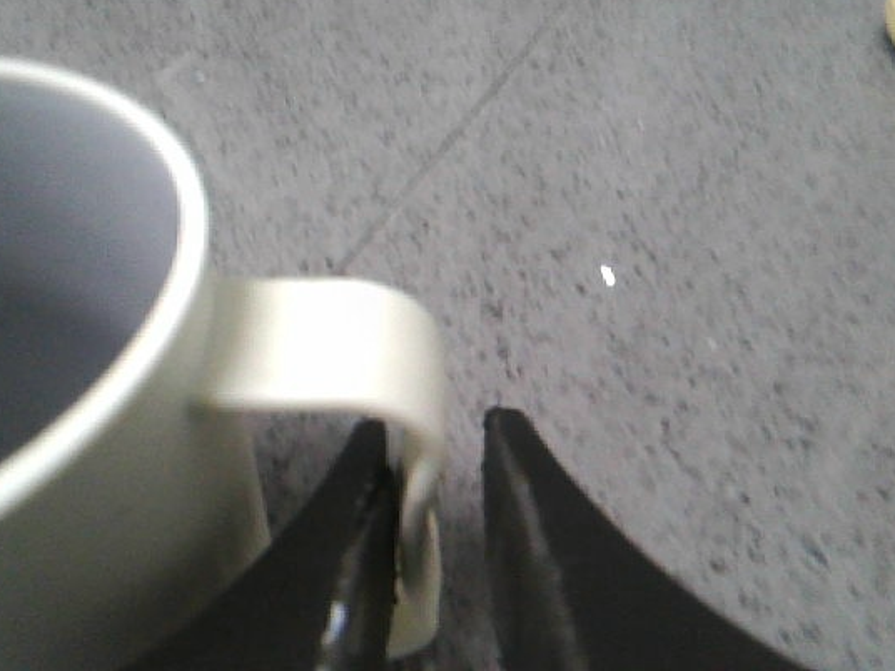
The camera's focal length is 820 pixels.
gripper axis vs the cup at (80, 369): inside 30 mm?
No.
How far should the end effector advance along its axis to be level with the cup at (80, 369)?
Around 0.017 m to go.
